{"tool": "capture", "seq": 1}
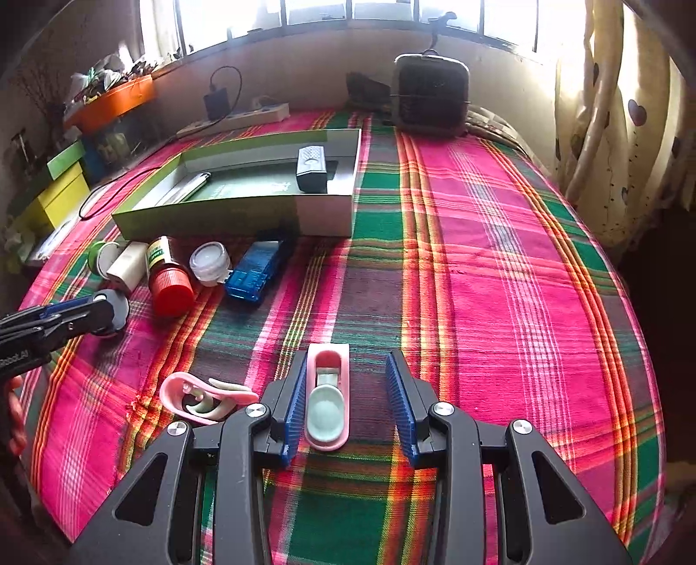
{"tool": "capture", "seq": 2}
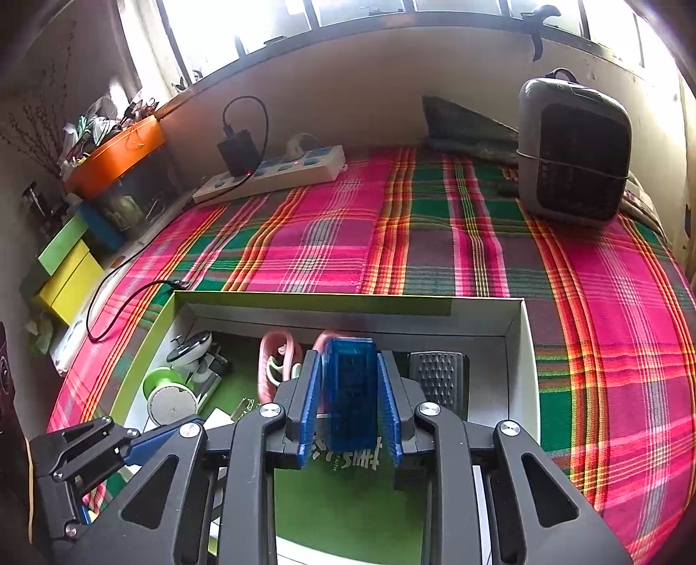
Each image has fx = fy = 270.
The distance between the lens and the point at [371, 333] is 15.4 cm.
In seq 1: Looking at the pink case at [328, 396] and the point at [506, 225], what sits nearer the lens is the pink case at [328, 396].
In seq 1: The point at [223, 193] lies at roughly 24.4 cm from the camera.
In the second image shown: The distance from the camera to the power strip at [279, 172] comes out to 33.3 cm.
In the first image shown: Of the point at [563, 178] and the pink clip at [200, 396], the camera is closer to the pink clip at [200, 396].
